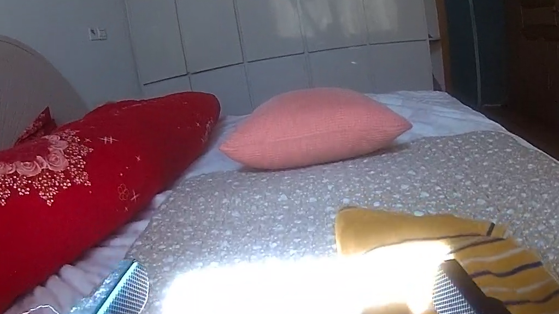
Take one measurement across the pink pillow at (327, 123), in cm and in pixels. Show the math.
Real span ~ 37.1 cm
Opposite edges: (224, 141), (394, 112)
Span in the image = sqrt((394 - 224)**2 + (141 - 112)**2) = 172 px
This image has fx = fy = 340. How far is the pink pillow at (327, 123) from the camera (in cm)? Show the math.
Distance from the camera = focal length * real span / span in the image = 340 * 37.1 / 172 = 73.3 cm
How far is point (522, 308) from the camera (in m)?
0.20
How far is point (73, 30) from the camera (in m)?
1.58
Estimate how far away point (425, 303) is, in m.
0.25
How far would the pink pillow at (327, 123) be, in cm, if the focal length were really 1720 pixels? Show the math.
Distance from the camera = focal length * real span / span in the image = 1720 * 37.1 / 172 = 371.0 cm
